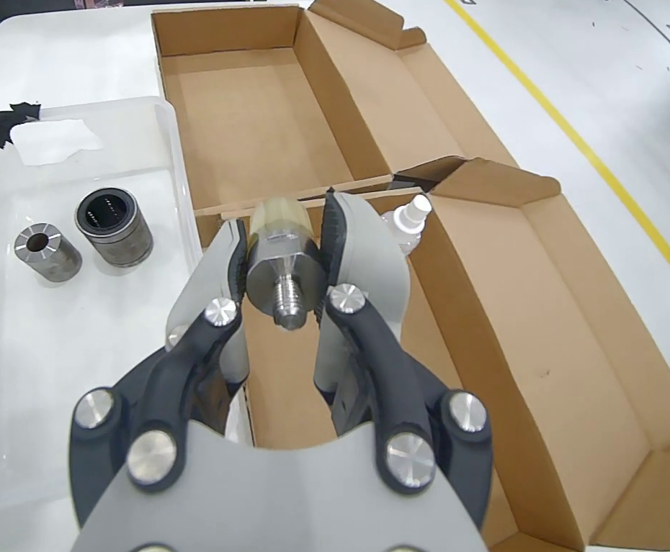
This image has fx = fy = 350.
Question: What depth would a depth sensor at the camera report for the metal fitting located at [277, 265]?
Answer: Around 10.7 cm.

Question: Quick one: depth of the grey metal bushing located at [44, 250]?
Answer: Approximately 26.5 cm.

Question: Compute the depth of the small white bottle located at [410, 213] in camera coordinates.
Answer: It's 26.6 cm away.

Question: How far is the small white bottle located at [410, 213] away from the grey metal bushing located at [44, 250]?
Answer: About 30.6 cm apart.

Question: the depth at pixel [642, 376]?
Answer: Somewhere near 42.0 cm.

